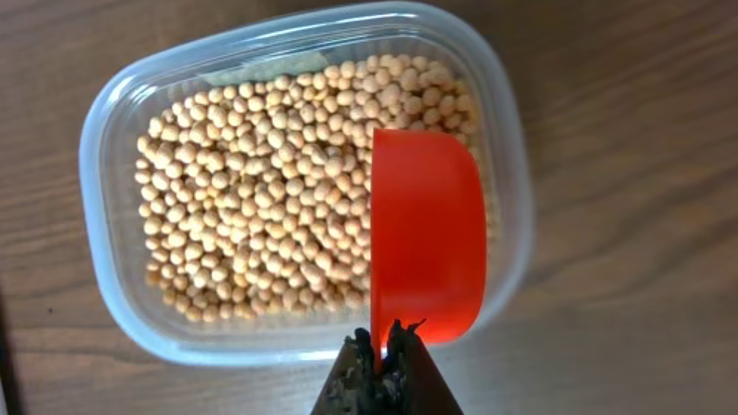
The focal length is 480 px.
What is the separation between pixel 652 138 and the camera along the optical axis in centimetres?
20.9

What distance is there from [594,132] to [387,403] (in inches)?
7.22

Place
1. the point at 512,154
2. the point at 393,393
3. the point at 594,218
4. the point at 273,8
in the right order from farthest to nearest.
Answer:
the point at 273,8 > the point at 594,218 > the point at 512,154 > the point at 393,393

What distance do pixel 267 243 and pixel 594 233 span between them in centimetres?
14.4

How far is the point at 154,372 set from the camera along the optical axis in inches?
10.36

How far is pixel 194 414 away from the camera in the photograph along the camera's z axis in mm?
260

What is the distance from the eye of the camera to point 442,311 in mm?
110

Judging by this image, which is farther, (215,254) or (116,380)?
(116,380)

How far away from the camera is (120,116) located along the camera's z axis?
0.589 ft

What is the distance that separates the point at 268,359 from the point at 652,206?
6.87 inches

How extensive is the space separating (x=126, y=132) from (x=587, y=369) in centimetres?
22.2

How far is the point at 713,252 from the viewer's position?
0.207m

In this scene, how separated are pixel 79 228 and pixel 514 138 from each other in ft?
0.786

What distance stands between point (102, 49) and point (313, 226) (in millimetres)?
170

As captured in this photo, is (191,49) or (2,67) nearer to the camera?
(191,49)

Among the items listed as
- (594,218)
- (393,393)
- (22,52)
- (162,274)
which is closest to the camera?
(393,393)

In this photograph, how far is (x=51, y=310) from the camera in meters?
0.274

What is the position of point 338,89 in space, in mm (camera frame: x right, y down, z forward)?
(-12, -45, 184)

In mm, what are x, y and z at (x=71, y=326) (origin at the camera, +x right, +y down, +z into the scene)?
(-169, 68, 272)

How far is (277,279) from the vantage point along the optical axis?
0.191m

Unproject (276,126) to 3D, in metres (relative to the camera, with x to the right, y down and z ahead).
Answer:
(-0.036, -0.032, 0.188)

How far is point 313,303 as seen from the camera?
0.608ft

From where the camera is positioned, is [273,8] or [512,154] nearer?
[512,154]
